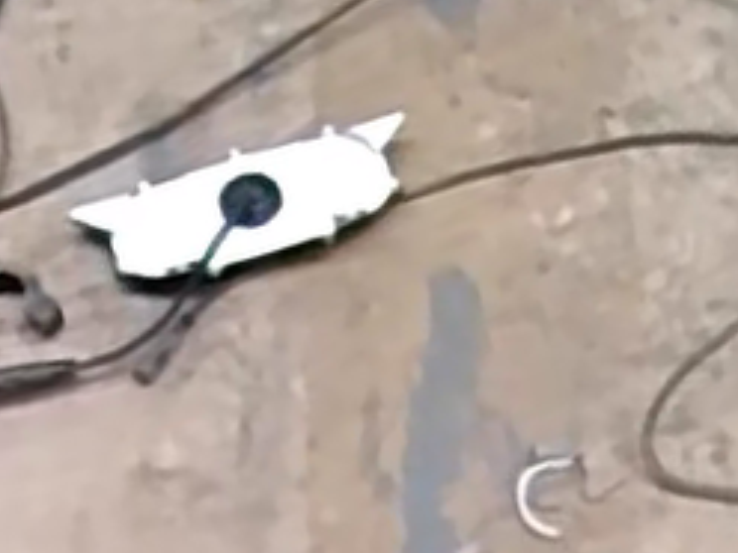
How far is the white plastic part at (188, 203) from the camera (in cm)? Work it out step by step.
Edge pixels: (72, 222), (404, 123)
True size ≈ 15.8 cm
Apparent size = √((404 - 72)² + (222 - 123)²) = 346 px
Focal length ≈ 1820 px
Distance = focal length · true size / apparent size = 1820 · 15.8 / 346 = 83.1 cm
